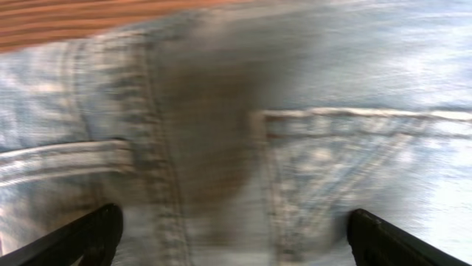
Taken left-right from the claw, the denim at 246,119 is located 0.5 cm right.
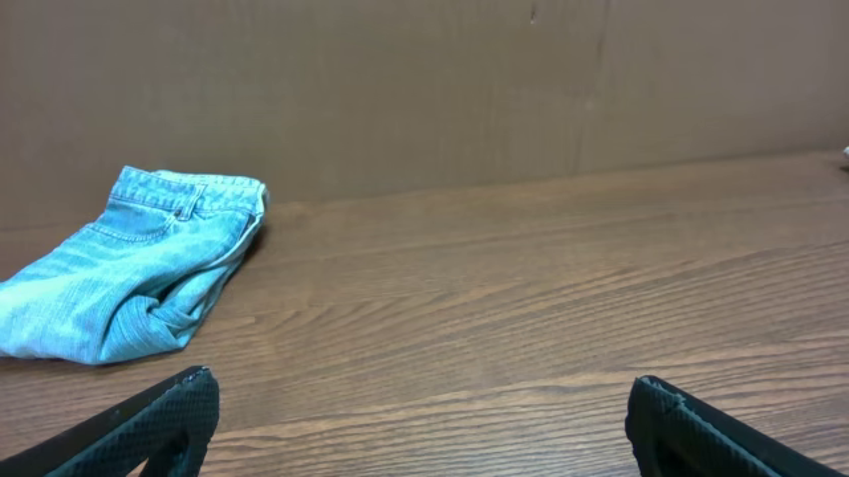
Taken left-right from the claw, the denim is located 24.6 cm left.
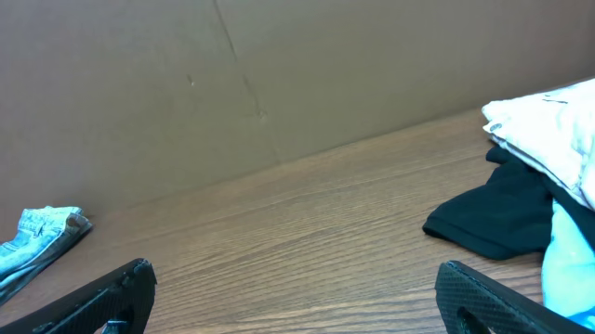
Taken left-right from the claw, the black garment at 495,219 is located 20.4 cm right.
